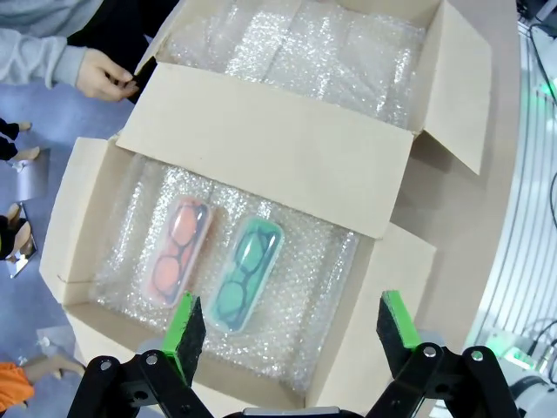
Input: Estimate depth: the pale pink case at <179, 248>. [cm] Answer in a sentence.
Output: Its depth is about 43.8cm.
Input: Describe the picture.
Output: A gripper hovers over an open cardboard box lined with bubble wrap that holds a pink case and a green case with glasses visible in them, with a second box behind it and people nearby.
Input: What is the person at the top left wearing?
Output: The person at the top left is wearing a light grey long-sleeved top.
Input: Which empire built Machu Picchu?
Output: The Inca Empire
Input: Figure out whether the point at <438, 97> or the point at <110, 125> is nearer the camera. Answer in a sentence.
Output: The nearer one is the point at <438, 97>.
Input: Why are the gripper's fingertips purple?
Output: They aren't purple; the gripper's fingertips are bright green and black.
